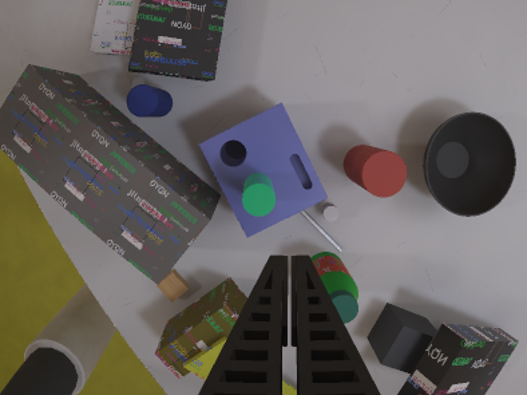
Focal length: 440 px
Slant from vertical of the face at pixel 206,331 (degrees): 90
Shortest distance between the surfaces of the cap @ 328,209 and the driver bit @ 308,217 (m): 0.010
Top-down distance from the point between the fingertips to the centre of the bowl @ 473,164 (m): 0.220
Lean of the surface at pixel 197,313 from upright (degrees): 0
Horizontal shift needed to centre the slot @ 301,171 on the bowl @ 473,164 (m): 0.187
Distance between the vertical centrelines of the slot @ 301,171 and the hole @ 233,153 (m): 0.064
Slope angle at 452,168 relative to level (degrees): 0
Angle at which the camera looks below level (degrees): 80
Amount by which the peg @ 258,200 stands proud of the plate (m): 0.065
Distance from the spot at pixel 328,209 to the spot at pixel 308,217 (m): 0.028
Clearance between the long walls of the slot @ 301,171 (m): 0.009
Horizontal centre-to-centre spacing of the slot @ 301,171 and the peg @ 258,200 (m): 0.042
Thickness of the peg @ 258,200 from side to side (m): 0.026
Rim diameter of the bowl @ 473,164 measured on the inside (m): 0.109
